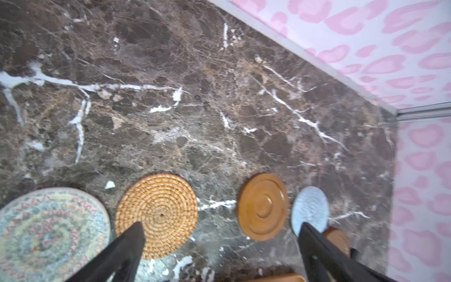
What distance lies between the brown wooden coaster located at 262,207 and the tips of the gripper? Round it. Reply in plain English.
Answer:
I estimate 21 cm.
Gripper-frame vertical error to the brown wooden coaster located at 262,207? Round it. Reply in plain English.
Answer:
You'd move 14 cm down.
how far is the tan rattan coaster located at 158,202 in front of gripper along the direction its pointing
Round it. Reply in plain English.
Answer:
9 cm or so.
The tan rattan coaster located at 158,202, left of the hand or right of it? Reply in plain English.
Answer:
Easy: left.
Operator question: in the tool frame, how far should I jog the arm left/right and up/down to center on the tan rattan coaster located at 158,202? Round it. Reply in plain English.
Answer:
Go 8 cm left and 8 cm down.
